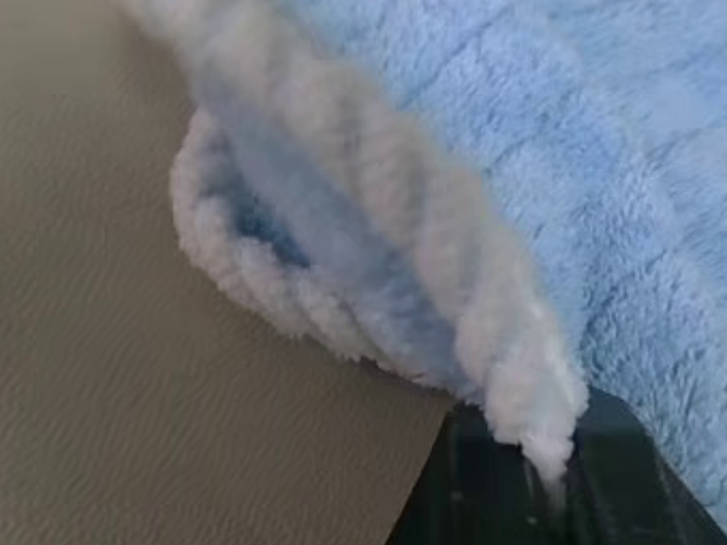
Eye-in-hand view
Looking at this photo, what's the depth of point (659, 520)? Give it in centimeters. 6.3 centimeters.
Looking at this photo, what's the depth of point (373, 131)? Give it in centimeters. 8.7 centimeters.
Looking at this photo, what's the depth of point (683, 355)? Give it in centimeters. 9.6 centimeters.
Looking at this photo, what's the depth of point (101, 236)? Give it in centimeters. 11.1 centimeters.
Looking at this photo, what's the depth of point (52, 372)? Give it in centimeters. 10.2 centimeters.
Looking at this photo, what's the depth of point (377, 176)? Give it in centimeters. 8.6 centimeters.
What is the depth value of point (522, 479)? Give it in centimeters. 6.7 centimeters.
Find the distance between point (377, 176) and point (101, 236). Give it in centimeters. 4.3 centimeters.
